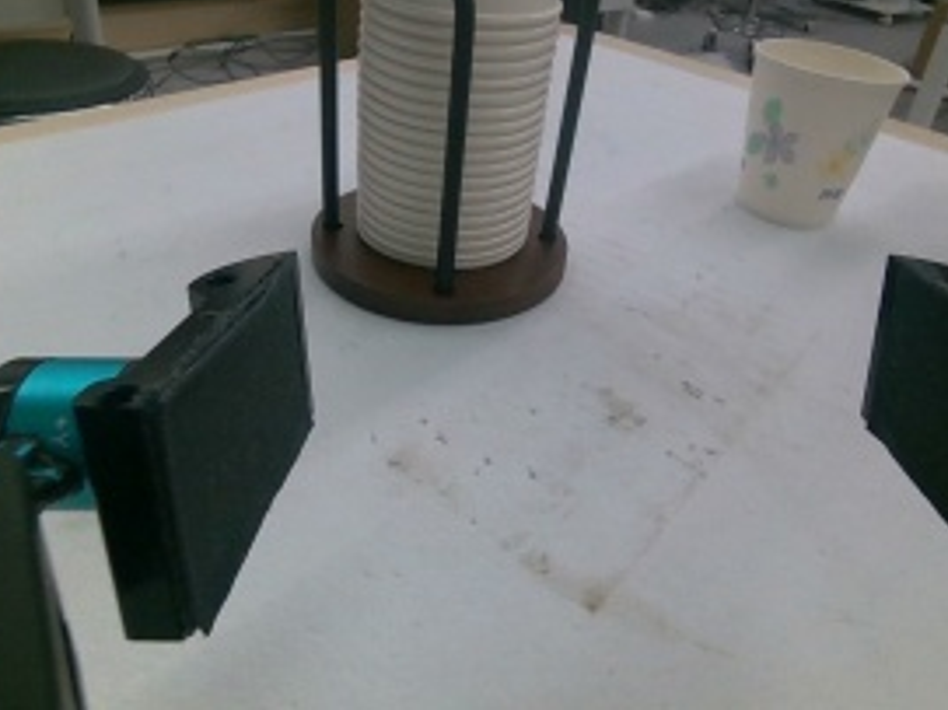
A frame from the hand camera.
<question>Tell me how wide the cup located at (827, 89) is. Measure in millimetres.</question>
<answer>60</answer>
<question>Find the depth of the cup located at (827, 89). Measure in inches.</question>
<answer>13.9</answer>
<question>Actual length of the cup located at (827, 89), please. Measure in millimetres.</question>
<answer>96</answer>
